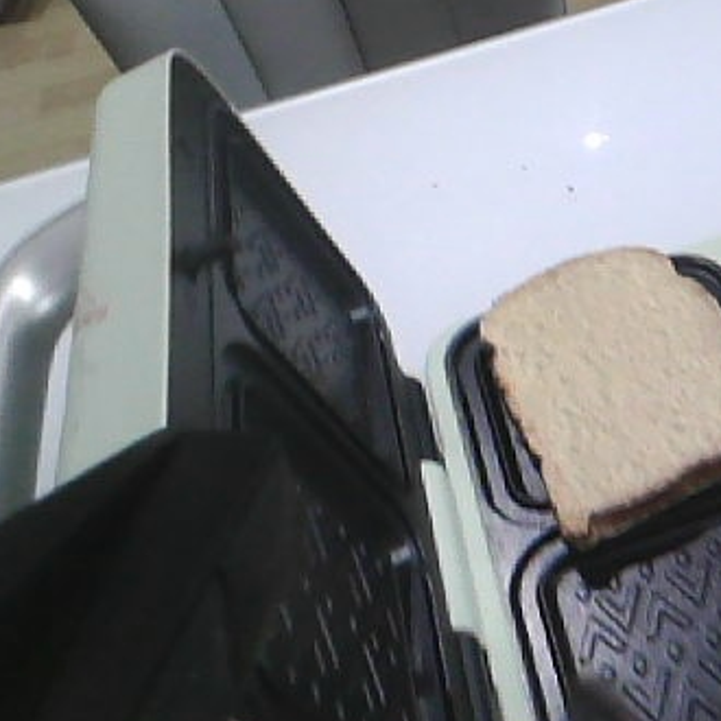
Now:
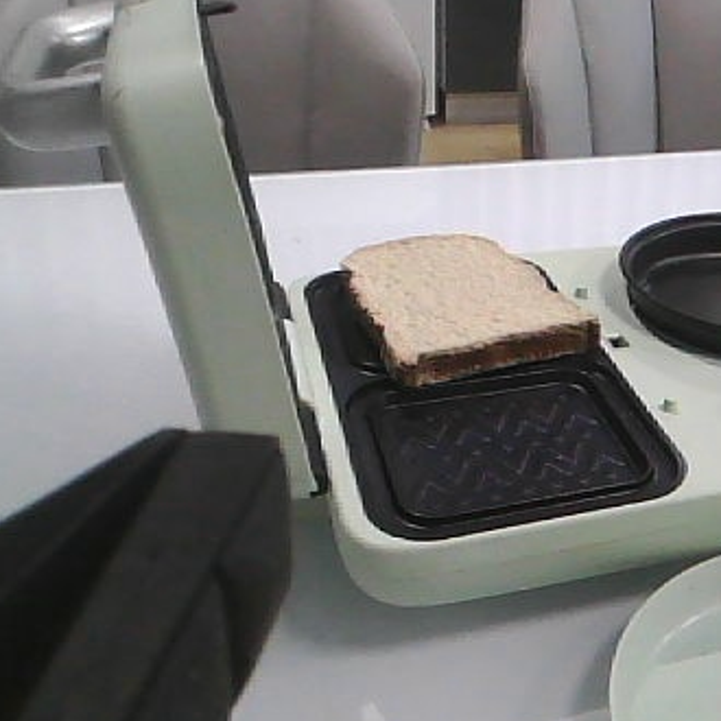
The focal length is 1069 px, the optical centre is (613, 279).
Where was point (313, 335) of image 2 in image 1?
[463, 448]
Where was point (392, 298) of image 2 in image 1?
[547, 392]
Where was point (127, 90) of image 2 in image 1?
hidden
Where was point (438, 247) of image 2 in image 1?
[593, 277]
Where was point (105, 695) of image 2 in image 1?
on the gripper
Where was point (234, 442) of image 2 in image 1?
on the gripper
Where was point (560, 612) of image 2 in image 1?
out of view
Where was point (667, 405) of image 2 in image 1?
out of view
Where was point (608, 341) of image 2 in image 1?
out of view
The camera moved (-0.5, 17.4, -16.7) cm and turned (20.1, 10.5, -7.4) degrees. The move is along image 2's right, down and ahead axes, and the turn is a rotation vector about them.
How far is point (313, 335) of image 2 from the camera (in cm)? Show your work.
Same point in image 1: (463, 448)
Lens distortion: small
Without the rotation = (463, 448) rotated by (-20.1, -10.5, 7.4) degrees = (168, 854)
Disparity in y = 854 − 335 = 519 px
Pixels from centre = 854 − 279 = 575 px
Depth = (focal length × move down − pixels from centre × move ahead) ÷ disparity = (1069 × 17.4 − 575 × (-16.7)) ÷ 519 = (18600.6 − (-9602.5)) ÷ 519 = 28203.1 ÷ 519 = 54.3 cm
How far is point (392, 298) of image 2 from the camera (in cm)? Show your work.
Same point in image 1: (547, 392)
Lens distortion: small
Without the rotation = (547, 392) rotated by (-20.1, -10.5, 7.4) degrees = (283, 789)
Disparity in y = 789 − 298 = 491 px
Pixels from centre = 789 − 279 = 510 px
Depth = (focal length × move down − pixels from centre × move ahead) ÷ disparity = (1069 × 17.4 − 510 × (-16.7)) ÷ 491 = (18600.6 − (-8517)) ÷ 491 = 27117.6 ÷ 491 = 55.2 cm
